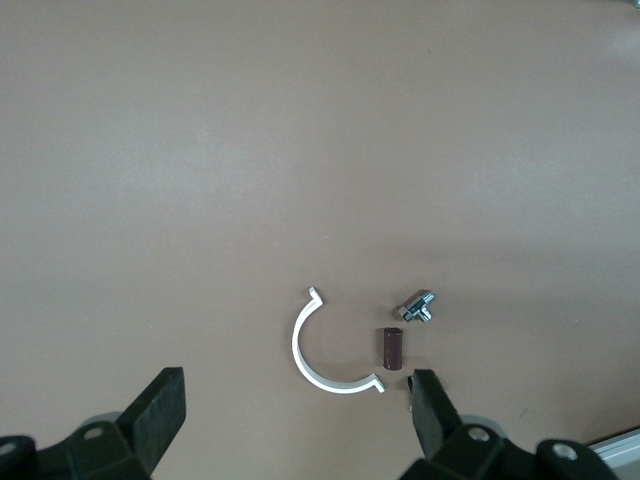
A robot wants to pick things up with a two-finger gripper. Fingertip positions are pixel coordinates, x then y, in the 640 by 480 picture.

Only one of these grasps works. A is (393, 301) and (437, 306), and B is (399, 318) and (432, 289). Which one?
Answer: B

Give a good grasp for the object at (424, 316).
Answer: [[408, 293], [429, 323]]

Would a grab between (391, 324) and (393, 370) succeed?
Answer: Yes

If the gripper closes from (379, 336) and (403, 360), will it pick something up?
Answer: No

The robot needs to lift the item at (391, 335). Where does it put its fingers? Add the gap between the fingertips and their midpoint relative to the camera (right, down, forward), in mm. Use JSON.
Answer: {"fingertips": [[377, 346], [406, 348]], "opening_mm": 47, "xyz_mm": [109, 165, 620]}

